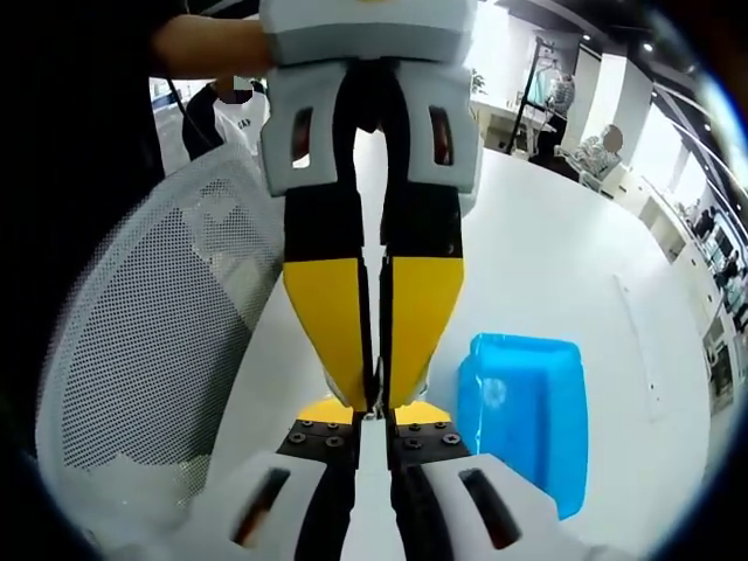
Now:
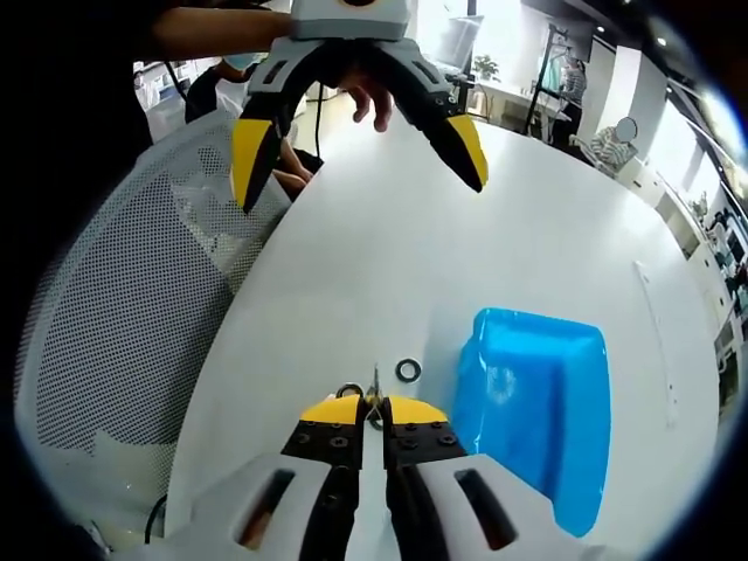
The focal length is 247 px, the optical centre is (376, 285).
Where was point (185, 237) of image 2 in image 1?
[201, 271]
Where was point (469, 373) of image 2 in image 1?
[467, 386]
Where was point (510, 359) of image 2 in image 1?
[501, 372]
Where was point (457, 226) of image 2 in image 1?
hidden
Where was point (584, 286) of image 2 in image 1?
[566, 303]
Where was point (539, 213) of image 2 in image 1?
[524, 236]
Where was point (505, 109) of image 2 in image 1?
[491, 122]
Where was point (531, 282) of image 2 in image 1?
[517, 303]
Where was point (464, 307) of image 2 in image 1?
[460, 330]
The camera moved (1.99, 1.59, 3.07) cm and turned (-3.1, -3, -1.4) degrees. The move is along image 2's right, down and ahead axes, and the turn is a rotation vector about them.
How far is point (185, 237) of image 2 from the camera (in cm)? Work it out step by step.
Same point in image 1: (201, 271)
Lens distortion: too large to triangulate
Depth by eye: about 18.8 cm
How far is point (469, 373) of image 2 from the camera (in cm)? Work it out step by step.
Same point in image 1: (467, 386)
Lens distortion: too large to triangulate
Depth by eye: about 14.9 cm
